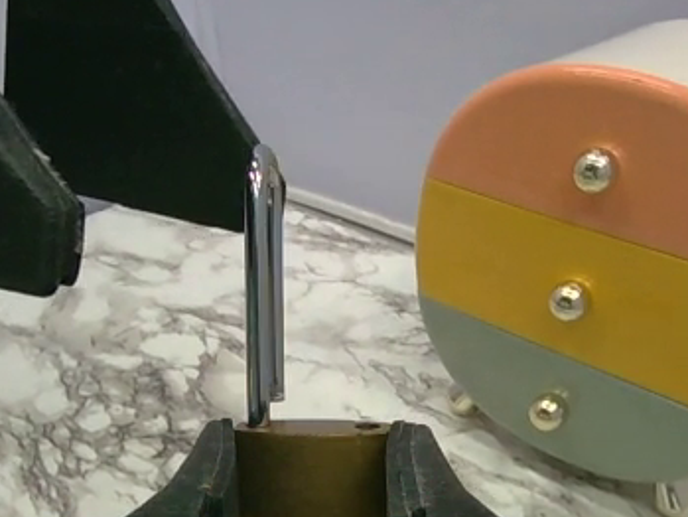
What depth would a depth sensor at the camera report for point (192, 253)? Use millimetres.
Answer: approximately 765 mm
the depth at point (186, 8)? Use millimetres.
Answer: approximately 891 mm
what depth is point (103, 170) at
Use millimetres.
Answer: approximately 182 mm
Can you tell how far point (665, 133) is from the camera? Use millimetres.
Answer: approximately 363 mm
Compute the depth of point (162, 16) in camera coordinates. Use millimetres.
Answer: approximately 172 mm
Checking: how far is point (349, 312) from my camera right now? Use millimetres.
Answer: approximately 665 mm
